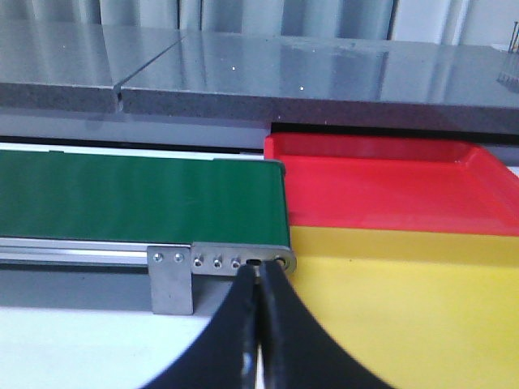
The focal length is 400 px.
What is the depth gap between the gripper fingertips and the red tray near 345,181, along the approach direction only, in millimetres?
Approx. 417 millimetres.

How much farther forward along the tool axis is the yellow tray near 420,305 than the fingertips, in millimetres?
Roughly 193 millimetres.

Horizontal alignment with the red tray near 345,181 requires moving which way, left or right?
That's right.

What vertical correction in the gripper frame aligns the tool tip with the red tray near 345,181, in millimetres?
The up/down move of the end effector in its own frame that lines it up with the red tray near 345,181 is 117 millimetres down.

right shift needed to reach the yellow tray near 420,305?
yes

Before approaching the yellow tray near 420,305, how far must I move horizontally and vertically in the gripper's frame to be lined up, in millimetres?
It's 137 millimetres to the right and 149 millimetres down in the gripper's frame.

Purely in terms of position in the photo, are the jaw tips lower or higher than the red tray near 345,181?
In the photo, the jaw tips appear lower than the red tray near 345,181.

